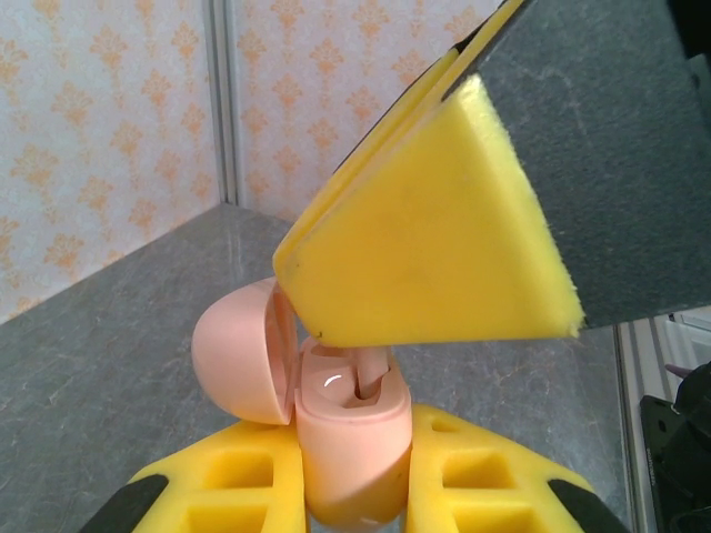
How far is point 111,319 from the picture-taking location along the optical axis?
0.552 meters

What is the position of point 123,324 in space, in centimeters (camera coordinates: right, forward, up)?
(-28.4, 54.5, -7.2)

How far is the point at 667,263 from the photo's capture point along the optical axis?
56 mm

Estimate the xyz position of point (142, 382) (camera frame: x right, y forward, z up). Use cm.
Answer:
(-22.5, 47.1, -12.5)

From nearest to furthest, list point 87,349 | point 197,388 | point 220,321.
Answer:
point 220,321 < point 197,388 < point 87,349

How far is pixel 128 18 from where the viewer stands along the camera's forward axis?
0.601 m

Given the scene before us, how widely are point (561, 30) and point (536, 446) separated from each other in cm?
47.4

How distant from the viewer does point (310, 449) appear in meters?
0.068

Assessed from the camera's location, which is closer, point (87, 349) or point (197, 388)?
point (197, 388)

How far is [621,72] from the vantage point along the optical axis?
5.2 cm

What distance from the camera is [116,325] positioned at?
54.2 centimetres

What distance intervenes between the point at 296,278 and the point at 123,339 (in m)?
0.537

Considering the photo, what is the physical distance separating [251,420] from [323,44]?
2.368ft

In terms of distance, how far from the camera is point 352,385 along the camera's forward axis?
75mm

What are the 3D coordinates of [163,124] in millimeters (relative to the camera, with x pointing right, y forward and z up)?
(-304, 708, 233)

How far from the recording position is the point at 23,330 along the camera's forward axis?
524mm

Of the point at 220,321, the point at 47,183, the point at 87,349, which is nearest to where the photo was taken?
the point at 220,321

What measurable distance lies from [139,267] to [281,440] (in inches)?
25.98

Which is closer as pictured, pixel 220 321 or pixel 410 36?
pixel 220 321

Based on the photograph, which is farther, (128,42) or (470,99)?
(128,42)

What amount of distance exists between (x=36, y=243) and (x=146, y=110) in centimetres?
25.3

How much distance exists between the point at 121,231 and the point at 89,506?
44.5 cm

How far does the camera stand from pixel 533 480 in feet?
0.195
